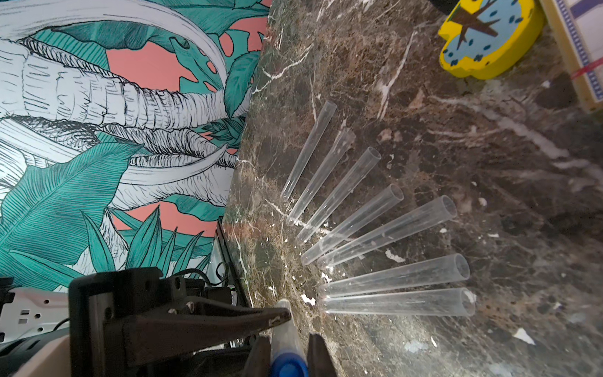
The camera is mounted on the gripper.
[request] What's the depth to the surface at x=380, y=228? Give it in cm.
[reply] 21.9 centimetres
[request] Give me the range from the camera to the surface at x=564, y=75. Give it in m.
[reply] 0.142 metres
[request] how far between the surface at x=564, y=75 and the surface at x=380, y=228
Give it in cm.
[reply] 13.5 centimetres
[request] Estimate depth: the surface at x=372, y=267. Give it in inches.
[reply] 8.9 inches
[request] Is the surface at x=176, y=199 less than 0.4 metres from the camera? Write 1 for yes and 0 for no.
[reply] 0
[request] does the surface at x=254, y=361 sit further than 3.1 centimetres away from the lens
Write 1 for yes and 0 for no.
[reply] 1
